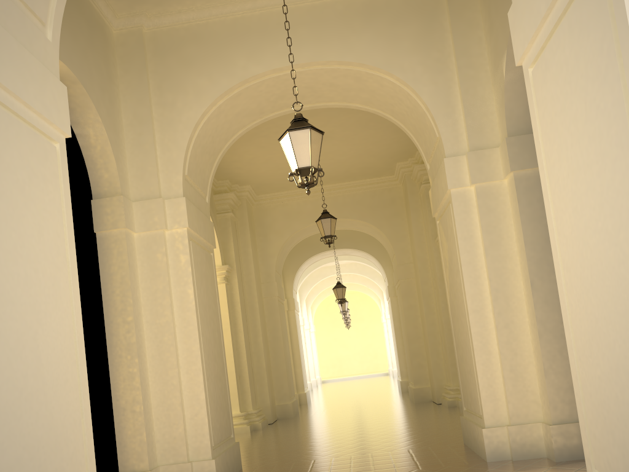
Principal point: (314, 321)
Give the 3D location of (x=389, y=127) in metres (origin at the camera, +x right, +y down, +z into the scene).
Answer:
(1.70, -4.42, 12.24)

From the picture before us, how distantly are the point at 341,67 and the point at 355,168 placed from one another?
7107 millimetres

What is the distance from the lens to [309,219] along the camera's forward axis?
627 inches

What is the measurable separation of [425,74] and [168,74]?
3568 mm

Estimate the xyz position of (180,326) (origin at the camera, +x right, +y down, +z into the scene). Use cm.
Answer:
(-182, 6, 731)

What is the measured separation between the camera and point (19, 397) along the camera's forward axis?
10.8ft

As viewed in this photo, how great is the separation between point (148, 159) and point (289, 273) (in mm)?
13115

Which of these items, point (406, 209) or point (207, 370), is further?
point (406, 209)

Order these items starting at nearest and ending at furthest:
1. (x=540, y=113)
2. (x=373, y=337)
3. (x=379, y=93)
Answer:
1. (x=540, y=113)
2. (x=379, y=93)
3. (x=373, y=337)

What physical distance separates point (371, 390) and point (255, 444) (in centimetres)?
1253

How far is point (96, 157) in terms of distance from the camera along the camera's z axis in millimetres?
7001

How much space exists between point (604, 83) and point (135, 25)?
265 inches

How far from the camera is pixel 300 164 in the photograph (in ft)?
18.4

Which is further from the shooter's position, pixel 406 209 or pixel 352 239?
pixel 352 239

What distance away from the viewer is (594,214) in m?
3.22

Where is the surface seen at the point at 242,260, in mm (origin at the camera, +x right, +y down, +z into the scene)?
(-1993, -1715, 14982)

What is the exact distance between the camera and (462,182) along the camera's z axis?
7.10 meters

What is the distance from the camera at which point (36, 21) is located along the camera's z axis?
4.10m

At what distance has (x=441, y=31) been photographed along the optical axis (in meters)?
7.28

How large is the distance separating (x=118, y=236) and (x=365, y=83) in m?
4.15

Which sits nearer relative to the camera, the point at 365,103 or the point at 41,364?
the point at 41,364

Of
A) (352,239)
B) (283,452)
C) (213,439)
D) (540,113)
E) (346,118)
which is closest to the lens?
(540,113)

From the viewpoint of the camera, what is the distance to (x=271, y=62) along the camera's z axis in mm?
7447
